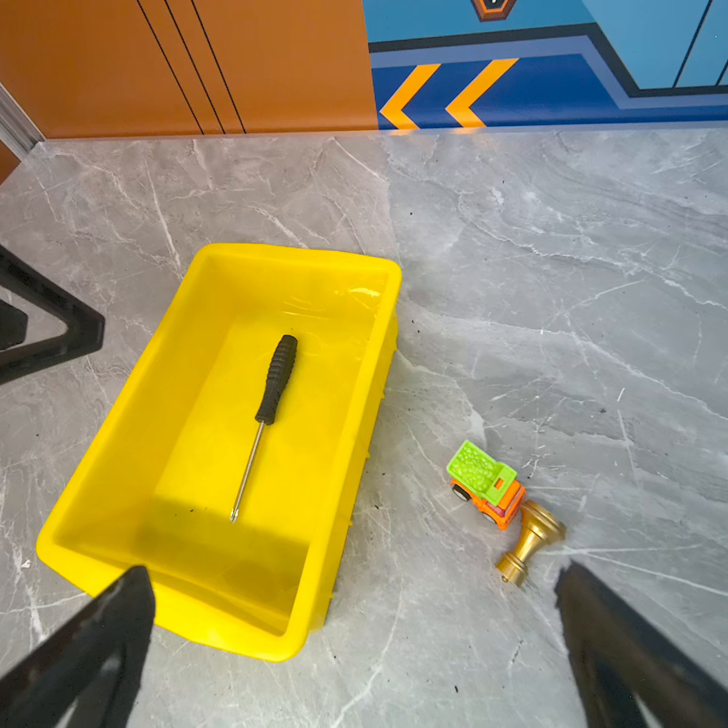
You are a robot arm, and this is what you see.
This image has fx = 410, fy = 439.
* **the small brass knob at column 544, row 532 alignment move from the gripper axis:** Right by 11 centimeters; down by 11 centimeters.
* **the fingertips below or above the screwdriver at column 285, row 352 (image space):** Below.
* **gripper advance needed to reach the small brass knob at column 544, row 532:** 12 centimeters.
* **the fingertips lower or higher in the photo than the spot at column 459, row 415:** Lower.
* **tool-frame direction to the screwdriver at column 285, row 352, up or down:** Down.
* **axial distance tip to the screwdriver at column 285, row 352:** 25 centimeters.
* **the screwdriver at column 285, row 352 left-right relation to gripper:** Left.
